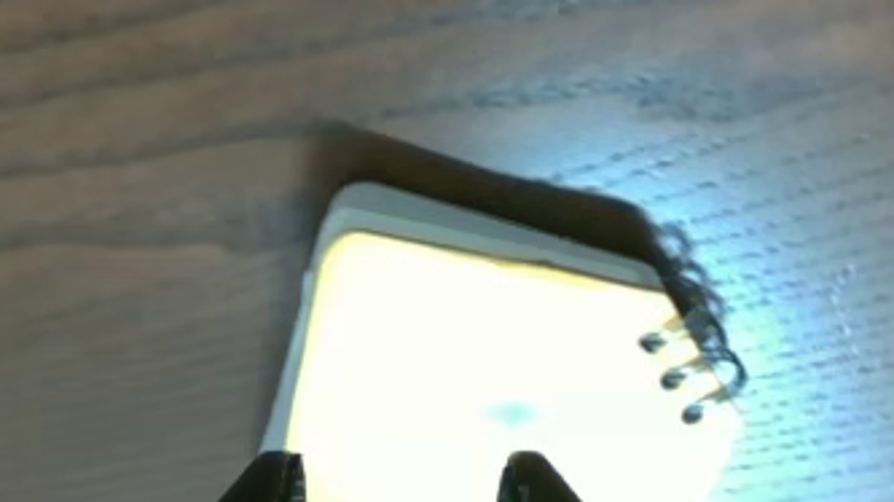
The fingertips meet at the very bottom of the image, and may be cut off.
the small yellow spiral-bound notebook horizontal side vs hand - right
